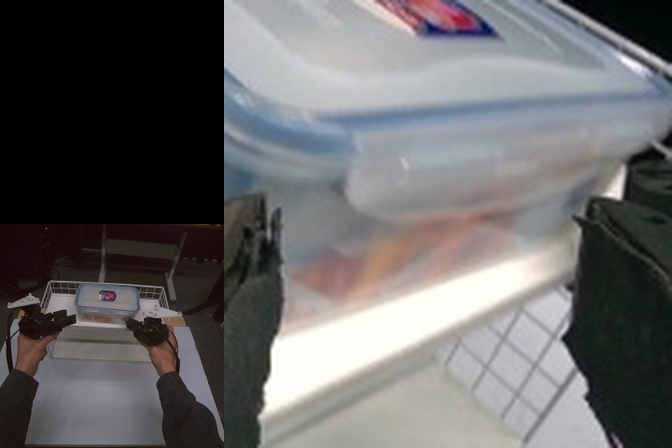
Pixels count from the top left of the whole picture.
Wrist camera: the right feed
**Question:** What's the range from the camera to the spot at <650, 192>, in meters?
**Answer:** 0.25

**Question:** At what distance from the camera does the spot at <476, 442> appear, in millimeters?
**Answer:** 447

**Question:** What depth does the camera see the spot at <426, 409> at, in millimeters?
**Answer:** 451

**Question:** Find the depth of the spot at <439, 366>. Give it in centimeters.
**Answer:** 49

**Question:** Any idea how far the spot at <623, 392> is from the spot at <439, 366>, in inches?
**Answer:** 16

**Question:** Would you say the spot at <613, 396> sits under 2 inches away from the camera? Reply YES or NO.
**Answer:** NO

